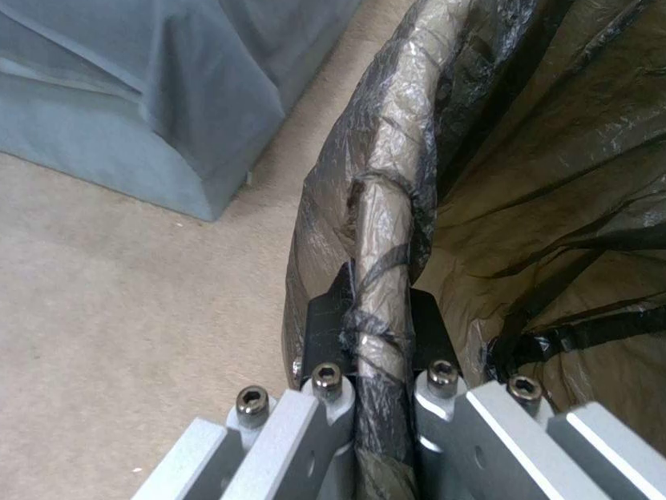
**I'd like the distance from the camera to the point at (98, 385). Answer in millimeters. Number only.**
524

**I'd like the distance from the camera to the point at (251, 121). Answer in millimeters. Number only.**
553

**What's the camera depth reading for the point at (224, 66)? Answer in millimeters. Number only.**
503

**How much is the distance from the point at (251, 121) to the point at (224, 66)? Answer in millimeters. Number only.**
69

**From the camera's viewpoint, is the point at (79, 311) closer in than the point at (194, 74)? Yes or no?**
no

